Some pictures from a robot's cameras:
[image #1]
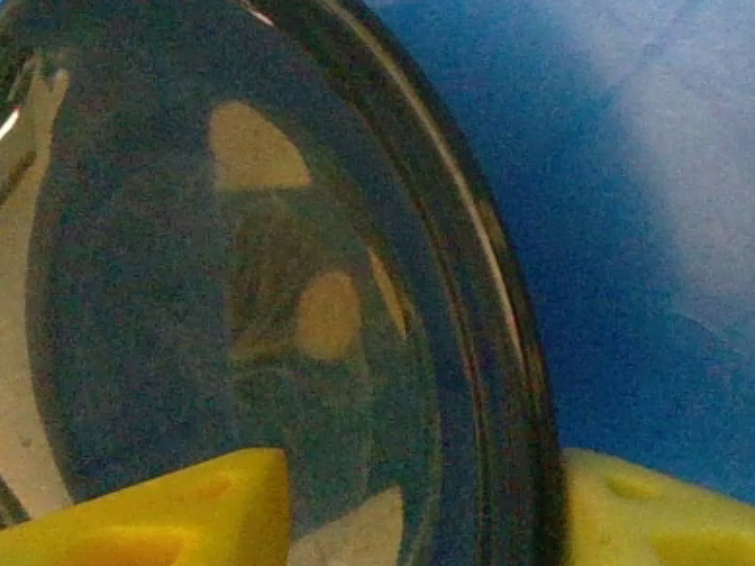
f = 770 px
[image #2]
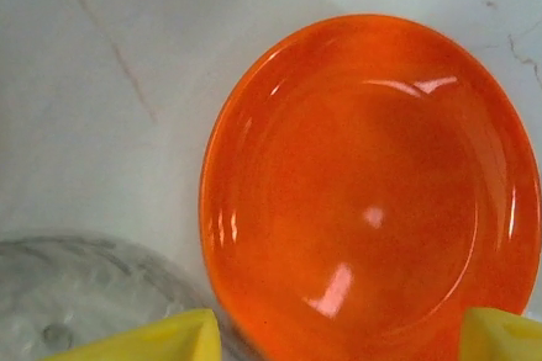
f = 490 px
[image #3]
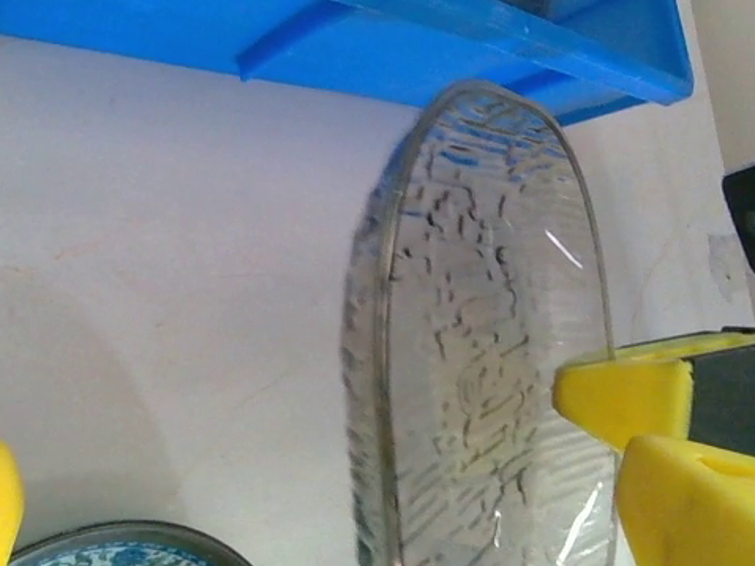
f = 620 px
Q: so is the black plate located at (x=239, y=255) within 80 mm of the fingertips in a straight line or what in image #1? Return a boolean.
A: True
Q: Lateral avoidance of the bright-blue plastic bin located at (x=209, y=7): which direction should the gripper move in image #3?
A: Right
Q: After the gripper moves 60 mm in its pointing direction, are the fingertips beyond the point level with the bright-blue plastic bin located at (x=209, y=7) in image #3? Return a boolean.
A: False
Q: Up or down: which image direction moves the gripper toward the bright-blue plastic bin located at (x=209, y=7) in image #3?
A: Up
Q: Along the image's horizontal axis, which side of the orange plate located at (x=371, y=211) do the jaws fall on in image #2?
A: Left
